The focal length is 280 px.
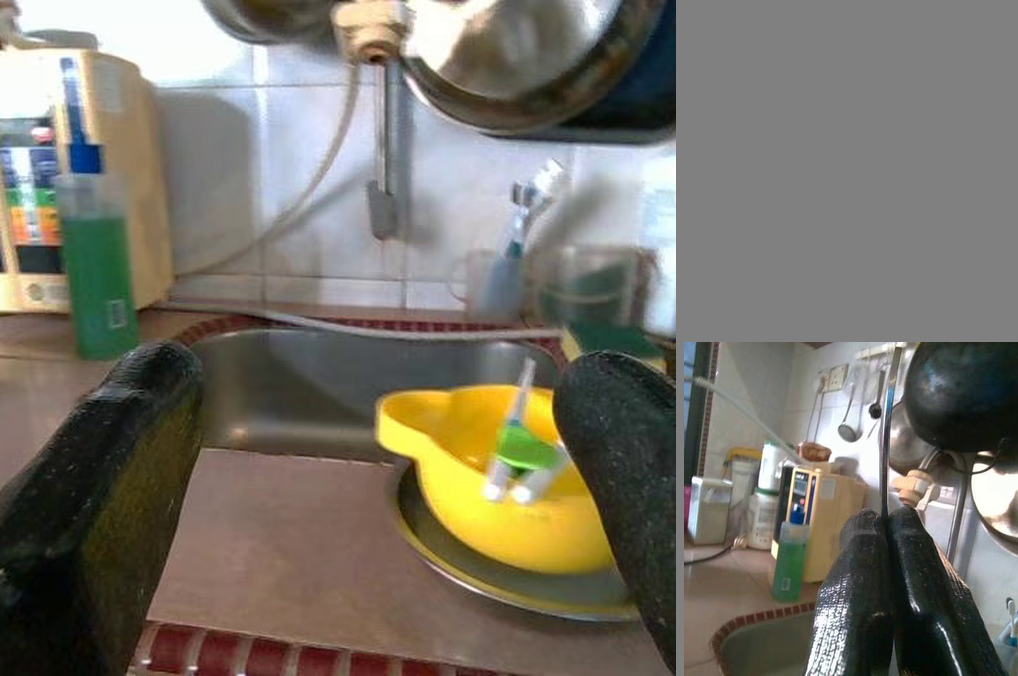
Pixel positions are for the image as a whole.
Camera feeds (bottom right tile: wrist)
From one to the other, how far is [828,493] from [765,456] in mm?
347

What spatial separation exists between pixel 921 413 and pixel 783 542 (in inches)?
15.05

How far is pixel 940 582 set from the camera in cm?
6.1

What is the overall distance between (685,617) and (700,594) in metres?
0.089

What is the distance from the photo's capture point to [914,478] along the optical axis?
434mm

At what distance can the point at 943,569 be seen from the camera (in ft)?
0.213

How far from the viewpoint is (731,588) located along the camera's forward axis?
25.65 inches

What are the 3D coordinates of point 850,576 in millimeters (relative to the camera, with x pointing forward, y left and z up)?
(62, 0, -15)

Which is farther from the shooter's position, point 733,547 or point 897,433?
point 733,547

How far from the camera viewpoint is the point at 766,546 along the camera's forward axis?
923 millimetres

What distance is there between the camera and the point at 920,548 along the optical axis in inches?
2.75

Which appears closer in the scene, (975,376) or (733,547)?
(975,376)

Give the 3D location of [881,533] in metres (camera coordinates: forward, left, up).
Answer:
(0.079, -0.009, -0.007)

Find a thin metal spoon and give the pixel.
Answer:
(884,426)

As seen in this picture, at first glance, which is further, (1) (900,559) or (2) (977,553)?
(2) (977,553)

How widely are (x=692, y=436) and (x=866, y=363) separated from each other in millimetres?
712

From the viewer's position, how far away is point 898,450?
0.567 m

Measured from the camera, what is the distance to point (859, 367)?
87.0 centimetres
